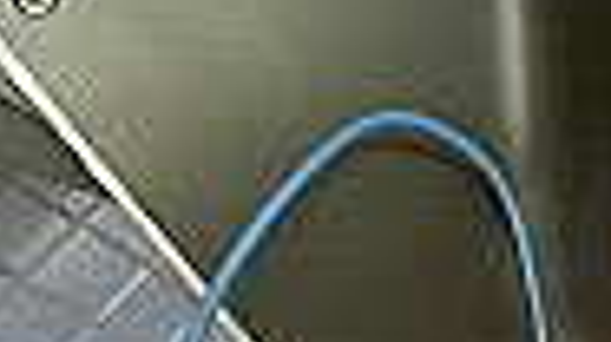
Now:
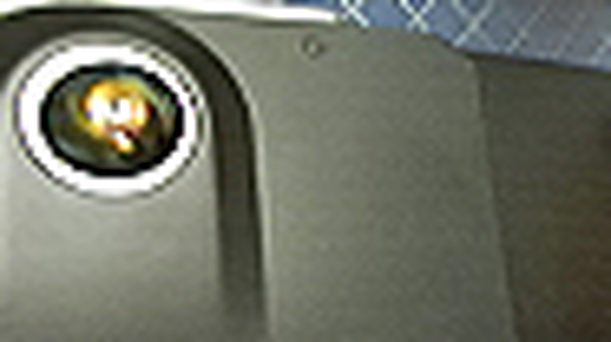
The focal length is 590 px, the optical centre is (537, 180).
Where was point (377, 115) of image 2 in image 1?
out of view
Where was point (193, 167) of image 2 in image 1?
out of view
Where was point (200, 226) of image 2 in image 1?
out of view
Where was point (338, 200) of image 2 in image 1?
out of view
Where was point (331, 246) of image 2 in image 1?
out of view
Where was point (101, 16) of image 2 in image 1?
out of view
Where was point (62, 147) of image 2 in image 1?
out of view
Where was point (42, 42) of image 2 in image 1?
out of view
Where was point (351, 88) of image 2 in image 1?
out of view
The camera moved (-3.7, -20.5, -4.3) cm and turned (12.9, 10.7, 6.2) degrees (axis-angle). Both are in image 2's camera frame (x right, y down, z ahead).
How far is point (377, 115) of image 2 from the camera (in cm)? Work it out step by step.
In image 1: out of view, so can't triangulate
Estimated depth ≈ 29.8 cm
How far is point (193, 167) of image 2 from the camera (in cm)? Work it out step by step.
In image 1: out of view, so can't triangulate
Estimated depth ≈ 23.3 cm
